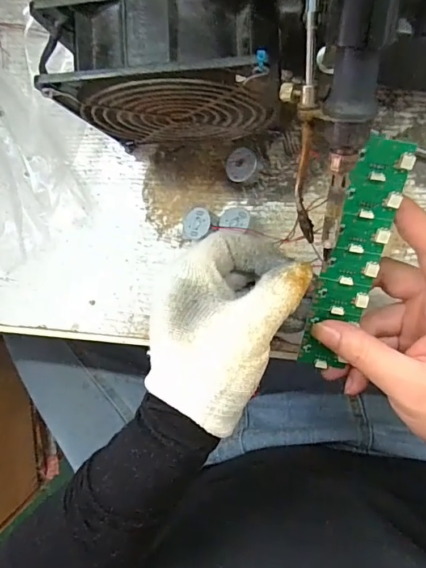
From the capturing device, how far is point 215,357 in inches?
8.68

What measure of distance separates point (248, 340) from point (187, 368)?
0.117ft

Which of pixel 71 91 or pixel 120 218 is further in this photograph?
pixel 120 218

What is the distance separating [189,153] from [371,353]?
19.4 cm

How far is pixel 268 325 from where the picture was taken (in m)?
0.22

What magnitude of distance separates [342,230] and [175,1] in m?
0.14

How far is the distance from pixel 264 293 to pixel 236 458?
265mm

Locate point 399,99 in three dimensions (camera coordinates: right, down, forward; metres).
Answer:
(0.130, -0.128, 0.300)

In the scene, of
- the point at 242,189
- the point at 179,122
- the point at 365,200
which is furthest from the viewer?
the point at 242,189

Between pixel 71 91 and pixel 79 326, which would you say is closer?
pixel 71 91

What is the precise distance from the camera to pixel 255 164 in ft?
0.98

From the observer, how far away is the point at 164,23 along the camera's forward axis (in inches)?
7.97

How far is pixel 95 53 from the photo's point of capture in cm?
21.8

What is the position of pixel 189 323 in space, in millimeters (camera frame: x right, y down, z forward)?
(-12, 21, 227)

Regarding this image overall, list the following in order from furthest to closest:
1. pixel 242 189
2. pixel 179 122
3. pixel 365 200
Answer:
pixel 242 189 > pixel 179 122 > pixel 365 200

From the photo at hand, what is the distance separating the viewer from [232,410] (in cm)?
22.8

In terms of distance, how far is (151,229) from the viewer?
33.3 cm

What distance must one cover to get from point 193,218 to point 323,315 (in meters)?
0.12

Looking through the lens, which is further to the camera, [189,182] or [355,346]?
[189,182]

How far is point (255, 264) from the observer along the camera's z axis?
0.25 metres

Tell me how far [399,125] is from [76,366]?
1.339 ft

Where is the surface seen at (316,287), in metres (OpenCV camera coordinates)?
(0.061, 0.002, 0.254)

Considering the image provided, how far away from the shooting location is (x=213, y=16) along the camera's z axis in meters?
0.21
